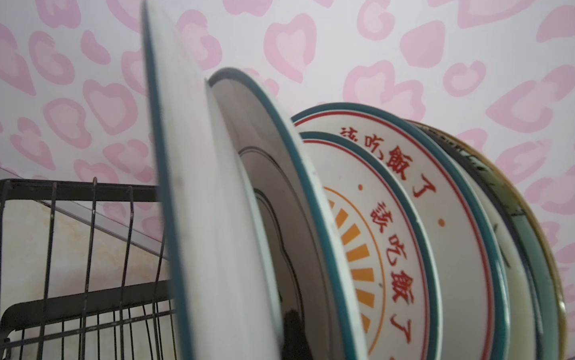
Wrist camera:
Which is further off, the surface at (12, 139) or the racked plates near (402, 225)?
surface at (12, 139)

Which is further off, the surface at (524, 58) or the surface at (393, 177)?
surface at (524, 58)

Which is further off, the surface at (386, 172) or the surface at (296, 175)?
surface at (386, 172)

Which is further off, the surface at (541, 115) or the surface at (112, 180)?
surface at (112, 180)

